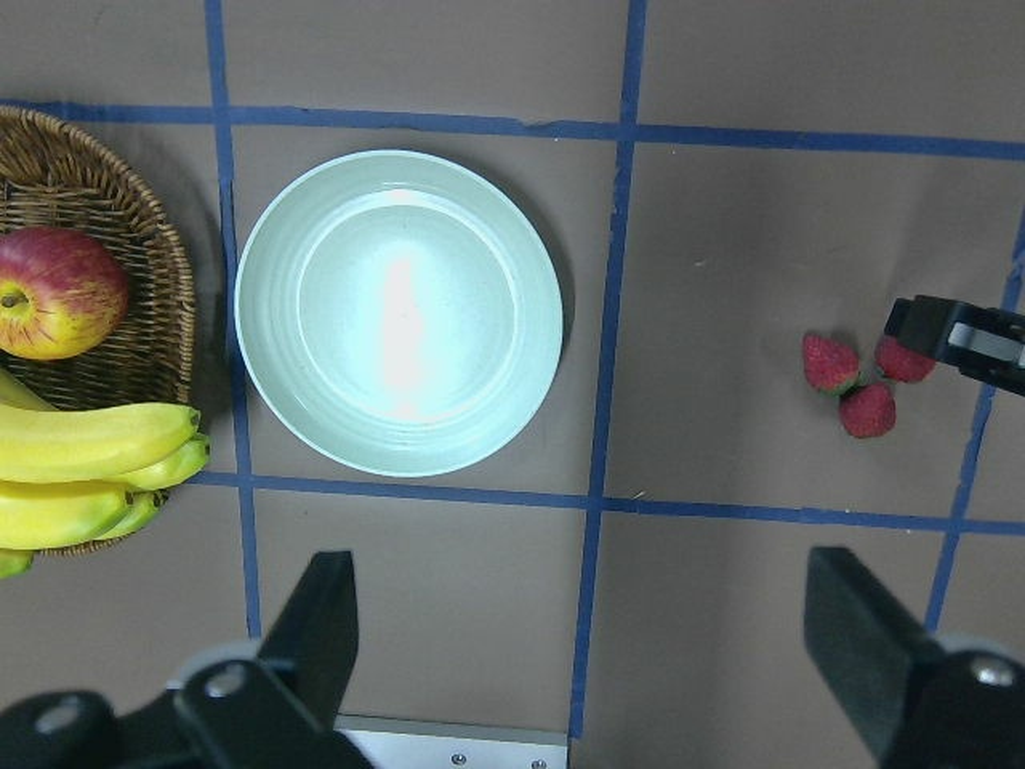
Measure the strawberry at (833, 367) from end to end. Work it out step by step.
Real size ≈ 3.3 cm
Opposite edges: (803, 357), (859, 376)
Size in the image = √((859 - 803)² + (376 - 357)²) = 59 px
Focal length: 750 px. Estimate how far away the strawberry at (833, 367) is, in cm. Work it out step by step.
Depth = focal length · real size / size in the image = 750 · 3.3 / 59 = 41.9 cm
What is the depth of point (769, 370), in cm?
47.4
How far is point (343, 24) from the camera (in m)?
0.425
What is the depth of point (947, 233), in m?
0.444
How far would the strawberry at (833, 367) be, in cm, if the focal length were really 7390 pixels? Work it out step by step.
Depth = focal length · real size / size in the image = 7390 · 3.3 / 59 = 413.3 cm
